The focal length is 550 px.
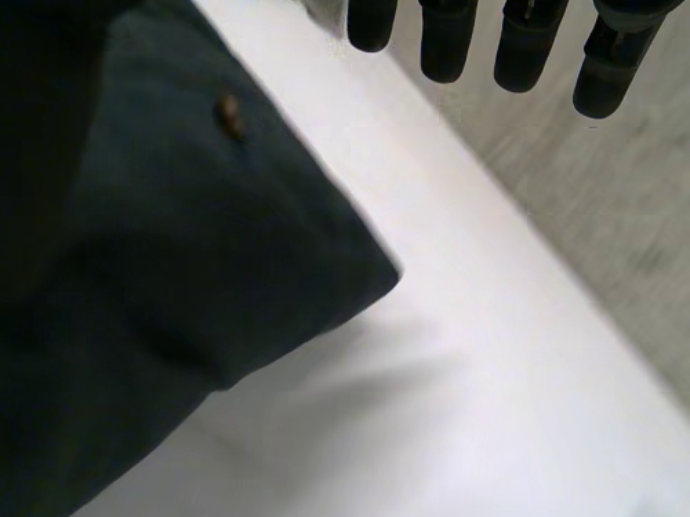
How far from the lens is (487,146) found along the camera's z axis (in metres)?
0.66

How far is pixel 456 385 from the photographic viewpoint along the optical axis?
0.30 m

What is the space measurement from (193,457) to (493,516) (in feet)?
0.47

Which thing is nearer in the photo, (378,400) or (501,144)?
(378,400)

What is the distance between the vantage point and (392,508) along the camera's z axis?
0.22 metres

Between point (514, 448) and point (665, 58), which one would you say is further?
point (665, 58)

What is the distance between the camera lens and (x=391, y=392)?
262 millimetres

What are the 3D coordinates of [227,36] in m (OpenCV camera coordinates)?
(-0.091, -0.172, 0.425)

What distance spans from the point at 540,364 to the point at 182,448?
0.911 feet

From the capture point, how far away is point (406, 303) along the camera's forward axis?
32.3 centimetres

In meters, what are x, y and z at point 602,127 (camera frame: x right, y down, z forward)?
(0.272, -0.138, 0.575)

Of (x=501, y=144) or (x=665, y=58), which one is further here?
(x=501, y=144)

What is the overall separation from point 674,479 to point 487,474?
0.23 meters

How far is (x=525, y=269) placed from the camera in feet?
1.64

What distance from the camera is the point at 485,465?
26.7cm

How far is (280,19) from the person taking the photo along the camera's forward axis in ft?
1.77

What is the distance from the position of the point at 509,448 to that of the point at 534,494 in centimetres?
2.5
